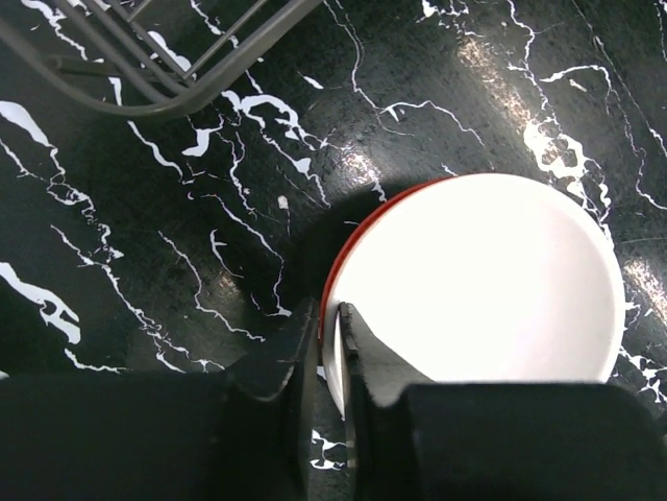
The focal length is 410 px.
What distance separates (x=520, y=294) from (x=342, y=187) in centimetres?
9.7

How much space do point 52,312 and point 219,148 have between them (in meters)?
0.114

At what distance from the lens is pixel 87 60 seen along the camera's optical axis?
18.1 centimetres

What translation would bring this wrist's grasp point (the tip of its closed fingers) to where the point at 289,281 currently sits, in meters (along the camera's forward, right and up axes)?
(0.061, -0.022, 0.005)

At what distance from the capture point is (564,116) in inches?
8.49

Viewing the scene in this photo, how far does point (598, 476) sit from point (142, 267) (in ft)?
0.670

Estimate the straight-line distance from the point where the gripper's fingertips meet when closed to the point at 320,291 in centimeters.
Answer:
6.4

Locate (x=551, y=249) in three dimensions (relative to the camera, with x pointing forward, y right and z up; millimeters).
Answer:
(162, 87, 2)

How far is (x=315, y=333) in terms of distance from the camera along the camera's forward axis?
0.423 ft

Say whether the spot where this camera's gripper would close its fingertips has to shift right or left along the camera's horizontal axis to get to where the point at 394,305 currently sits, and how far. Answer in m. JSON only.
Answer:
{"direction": "right", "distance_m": 0.026}

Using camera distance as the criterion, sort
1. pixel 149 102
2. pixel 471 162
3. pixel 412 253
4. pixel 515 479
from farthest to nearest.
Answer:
pixel 471 162
pixel 149 102
pixel 412 253
pixel 515 479

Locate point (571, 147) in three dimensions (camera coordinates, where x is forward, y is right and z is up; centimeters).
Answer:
(21.9, 12.9, 5.8)

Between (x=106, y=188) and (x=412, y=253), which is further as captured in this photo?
(x=106, y=188)

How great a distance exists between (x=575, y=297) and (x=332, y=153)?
12.7 cm

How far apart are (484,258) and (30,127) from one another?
0.684ft

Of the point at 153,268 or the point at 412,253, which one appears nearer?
the point at 412,253

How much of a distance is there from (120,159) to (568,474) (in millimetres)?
208

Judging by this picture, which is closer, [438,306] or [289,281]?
[438,306]

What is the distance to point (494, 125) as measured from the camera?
211 millimetres

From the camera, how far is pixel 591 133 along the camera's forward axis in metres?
0.219

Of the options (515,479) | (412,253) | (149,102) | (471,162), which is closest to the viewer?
(515,479)

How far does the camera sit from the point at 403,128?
20.5 cm

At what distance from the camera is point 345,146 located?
0.203 metres

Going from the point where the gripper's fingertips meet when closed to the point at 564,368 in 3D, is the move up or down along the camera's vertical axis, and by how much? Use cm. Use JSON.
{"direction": "down", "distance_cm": 2.9}

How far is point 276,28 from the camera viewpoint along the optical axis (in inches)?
7.44

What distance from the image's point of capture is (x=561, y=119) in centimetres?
21.6

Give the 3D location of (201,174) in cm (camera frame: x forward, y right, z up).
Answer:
(19.6, -6.4, 3.8)
